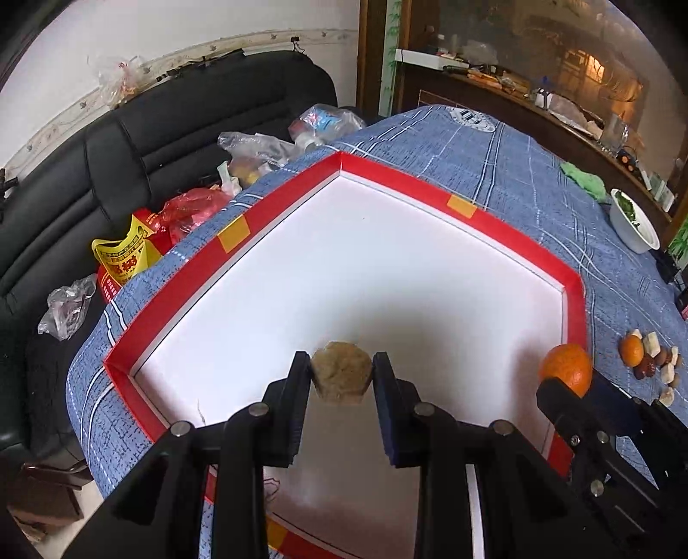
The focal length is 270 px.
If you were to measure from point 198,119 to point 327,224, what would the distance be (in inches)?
33.97

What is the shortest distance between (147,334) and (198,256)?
0.195ft

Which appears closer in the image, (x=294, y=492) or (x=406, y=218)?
(x=294, y=492)

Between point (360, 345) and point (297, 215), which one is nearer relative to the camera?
point (360, 345)

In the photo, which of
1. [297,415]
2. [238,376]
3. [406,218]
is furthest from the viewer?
[406,218]

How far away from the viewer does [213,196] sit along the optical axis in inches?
22.83

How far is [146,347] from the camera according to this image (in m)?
0.130

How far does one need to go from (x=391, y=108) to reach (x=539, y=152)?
3.144 feet

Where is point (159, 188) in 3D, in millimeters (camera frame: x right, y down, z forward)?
(-596, -336, 674)

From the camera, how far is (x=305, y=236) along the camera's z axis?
0.641 ft

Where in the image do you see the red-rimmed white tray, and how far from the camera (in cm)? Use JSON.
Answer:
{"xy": [508, 228], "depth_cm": 18.9}

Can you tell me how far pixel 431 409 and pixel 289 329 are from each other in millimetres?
98

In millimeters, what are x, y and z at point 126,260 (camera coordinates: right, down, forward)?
(-635, -90, 591)

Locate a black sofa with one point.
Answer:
(129, 142)

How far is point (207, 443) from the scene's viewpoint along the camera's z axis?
0.215ft

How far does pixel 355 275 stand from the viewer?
17.8 cm

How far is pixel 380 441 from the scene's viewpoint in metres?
0.119

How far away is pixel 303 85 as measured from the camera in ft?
2.767

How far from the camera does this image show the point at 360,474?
0.109m
